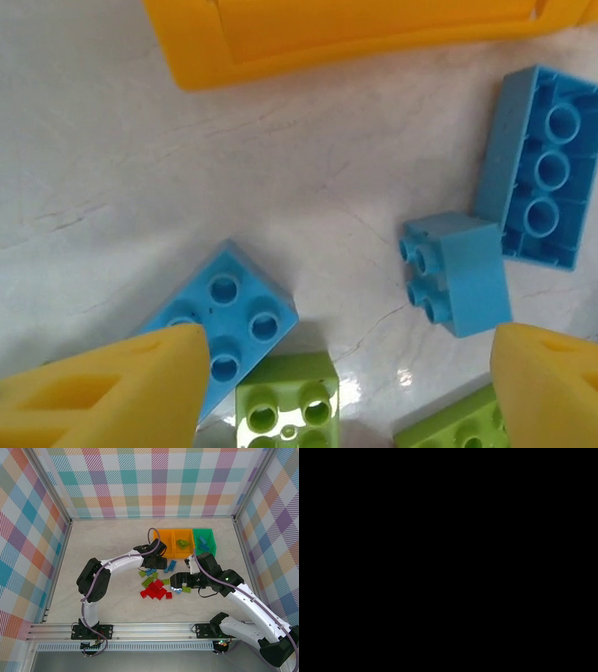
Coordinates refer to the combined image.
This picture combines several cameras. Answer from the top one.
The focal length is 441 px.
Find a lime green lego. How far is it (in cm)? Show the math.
Location: (288, 403)
Endpoints: (235, 399), (339, 399)
Span in pixels = 339 - 235 = 104 px
Real span: about 3.1 cm
Depth = focal length * real span / span in pixels = 441 * 3.1 / 104 = 13.1 cm
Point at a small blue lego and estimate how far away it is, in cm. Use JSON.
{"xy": [456, 272], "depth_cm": 13.0}
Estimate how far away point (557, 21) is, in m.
0.13
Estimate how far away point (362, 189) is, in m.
0.15
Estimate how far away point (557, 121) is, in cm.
14.9
